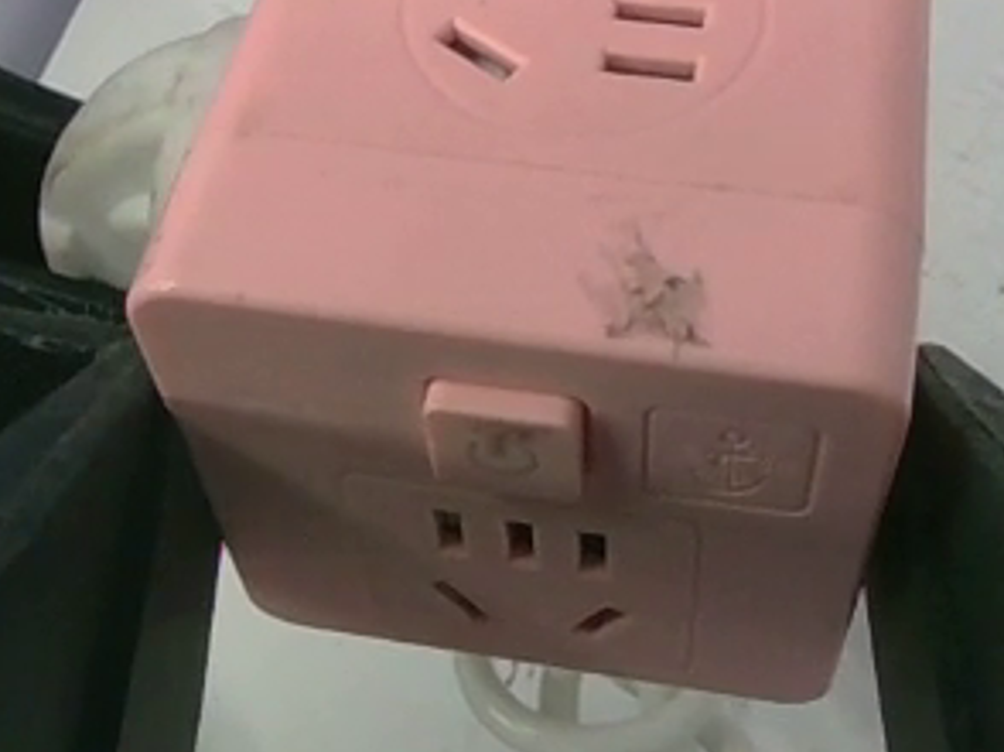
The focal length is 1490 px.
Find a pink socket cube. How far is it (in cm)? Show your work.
Pixel: (524, 299)
Edge pixels: (164, 210), (918, 290)
Size in the image = √((918 - 164)² + (290 - 210)²) = 758 px
True size ≈ 5.6 cm
Distance from the camera = focal length × true size / size in the image = 1490 × 5.6 / 758 = 11.0 cm
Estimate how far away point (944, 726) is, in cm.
11.1
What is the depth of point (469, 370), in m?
0.11
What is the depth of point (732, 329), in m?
0.10
